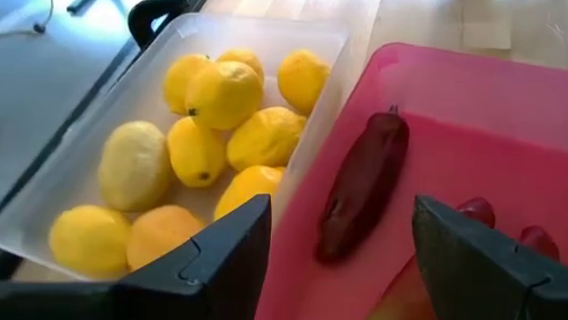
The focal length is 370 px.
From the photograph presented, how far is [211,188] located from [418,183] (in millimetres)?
168

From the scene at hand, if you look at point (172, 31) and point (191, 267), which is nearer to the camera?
point (191, 267)

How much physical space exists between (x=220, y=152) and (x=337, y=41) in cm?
15.2

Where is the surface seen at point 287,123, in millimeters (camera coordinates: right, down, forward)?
(3, -28, 285)

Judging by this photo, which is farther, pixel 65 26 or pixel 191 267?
pixel 65 26

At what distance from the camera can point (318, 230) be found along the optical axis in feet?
0.849

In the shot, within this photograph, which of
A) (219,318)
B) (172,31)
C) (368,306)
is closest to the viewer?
(219,318)

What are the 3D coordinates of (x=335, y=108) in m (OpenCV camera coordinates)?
(0.040, -0.040, 0.282)

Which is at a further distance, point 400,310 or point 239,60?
point 239,60

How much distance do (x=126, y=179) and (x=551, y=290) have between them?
289 millimetres

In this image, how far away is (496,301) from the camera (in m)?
0.065

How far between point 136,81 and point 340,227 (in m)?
0.269

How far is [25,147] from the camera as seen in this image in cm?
175.6

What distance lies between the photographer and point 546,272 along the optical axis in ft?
0.191

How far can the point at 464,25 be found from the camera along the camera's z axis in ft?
1.206

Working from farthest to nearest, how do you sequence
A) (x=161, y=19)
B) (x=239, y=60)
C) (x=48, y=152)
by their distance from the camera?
1. (x=48, y=152)
2. (x=161, y=19)
3. (x=239, y=60)

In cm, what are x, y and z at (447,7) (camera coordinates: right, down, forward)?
(18.3, -17.0, 39.0)

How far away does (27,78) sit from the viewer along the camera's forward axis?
6.844 ft

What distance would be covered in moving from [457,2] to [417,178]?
0.237 m

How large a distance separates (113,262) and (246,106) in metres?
0.148

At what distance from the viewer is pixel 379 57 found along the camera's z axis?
0.284 m

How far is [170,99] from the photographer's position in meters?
0.349

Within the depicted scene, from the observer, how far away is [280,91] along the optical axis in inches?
12.77
